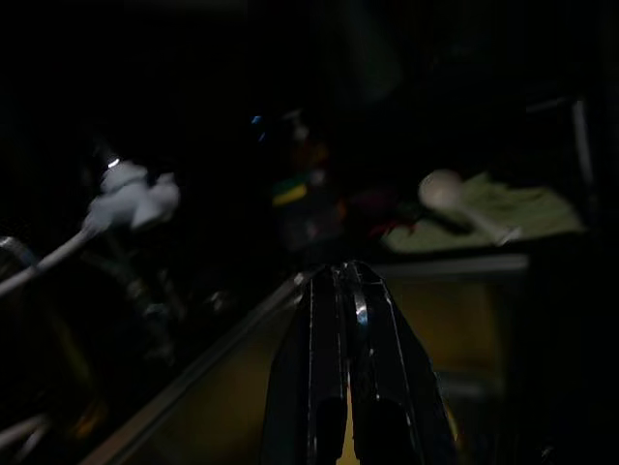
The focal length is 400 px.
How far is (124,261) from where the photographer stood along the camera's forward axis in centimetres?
50.6

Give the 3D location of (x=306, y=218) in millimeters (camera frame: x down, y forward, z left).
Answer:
(-14, 804, 11)

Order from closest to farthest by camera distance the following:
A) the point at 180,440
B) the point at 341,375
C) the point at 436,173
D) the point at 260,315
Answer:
the point at 341,375 → the point at 180,440 → the point at 260,315 → the point at 436,173

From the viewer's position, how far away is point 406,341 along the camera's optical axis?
7.8cm

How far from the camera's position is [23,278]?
1.223ft

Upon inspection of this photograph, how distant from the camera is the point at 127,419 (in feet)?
1.420

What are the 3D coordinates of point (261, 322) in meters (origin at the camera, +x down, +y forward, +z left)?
(0.145, 0.590, 0.075)

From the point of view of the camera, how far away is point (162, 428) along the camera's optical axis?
439mm

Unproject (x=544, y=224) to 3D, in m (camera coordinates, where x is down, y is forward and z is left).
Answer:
(0.000, 0.534, -0.317)

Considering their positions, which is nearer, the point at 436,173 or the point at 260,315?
the point at 260,315

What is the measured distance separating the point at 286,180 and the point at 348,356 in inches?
29.17

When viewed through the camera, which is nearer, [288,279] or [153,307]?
[153,307]

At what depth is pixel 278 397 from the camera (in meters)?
0.069

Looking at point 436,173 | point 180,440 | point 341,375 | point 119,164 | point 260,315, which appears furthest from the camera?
point 436,173

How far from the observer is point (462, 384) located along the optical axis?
22.72 inches

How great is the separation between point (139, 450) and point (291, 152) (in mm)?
620

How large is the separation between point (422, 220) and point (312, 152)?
0.988ft

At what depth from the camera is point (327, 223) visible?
816mm

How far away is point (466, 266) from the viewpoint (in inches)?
21.06

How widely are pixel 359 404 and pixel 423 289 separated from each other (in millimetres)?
519

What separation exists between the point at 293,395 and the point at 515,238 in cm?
53.3

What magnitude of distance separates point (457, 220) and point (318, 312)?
23.45 inches

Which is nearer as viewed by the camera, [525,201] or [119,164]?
[119,164]
